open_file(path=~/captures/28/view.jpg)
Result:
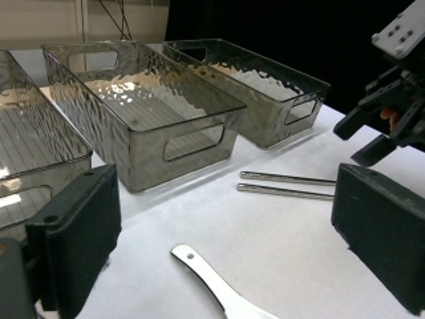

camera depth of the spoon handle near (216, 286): 0.227 m
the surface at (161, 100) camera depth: 0.477 m
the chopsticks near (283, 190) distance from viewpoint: 0.345 m
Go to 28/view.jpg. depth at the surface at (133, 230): 0.260 m
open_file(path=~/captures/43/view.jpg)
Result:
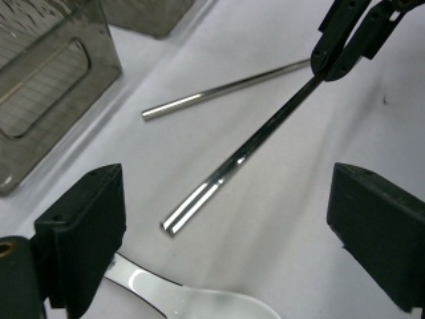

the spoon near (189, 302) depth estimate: 0.169 m
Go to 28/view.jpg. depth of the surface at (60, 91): 0.379 m
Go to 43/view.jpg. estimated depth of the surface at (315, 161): 0.220 m
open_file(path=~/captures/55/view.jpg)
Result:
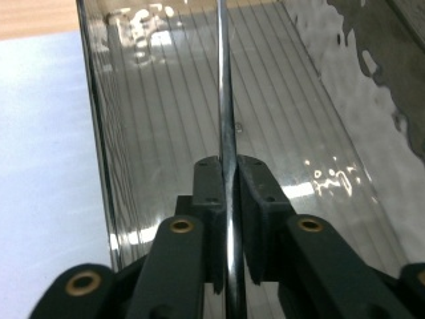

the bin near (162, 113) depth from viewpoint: 0.196 m
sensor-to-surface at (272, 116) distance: 0.203 m
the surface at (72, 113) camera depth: 0.194 m
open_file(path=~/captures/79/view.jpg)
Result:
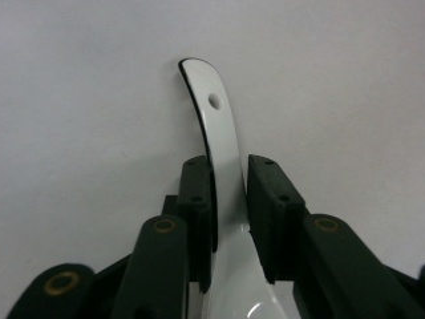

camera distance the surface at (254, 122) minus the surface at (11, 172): 0.025 m
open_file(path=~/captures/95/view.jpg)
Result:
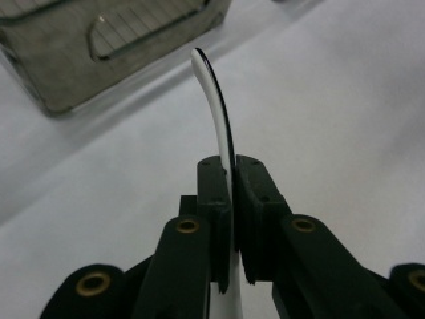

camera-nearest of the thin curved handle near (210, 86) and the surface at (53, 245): the thin curved handle near (210, 86)
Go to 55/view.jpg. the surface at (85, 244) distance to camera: 0.162 m
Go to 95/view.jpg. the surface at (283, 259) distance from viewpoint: 0.070 m
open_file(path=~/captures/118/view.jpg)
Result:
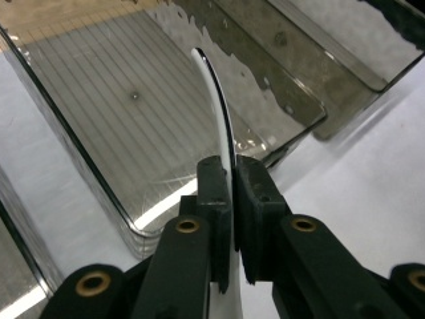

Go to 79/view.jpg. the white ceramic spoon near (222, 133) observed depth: 0.093 m
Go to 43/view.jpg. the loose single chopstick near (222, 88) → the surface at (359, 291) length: 0.182 m
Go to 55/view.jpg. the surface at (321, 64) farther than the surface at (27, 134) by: 0.028 m
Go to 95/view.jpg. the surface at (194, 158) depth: 0.182 m
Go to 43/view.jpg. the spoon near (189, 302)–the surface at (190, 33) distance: 0.252 m
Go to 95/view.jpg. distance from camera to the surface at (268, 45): 0.229 m
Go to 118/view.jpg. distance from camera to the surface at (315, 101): 0.204 m
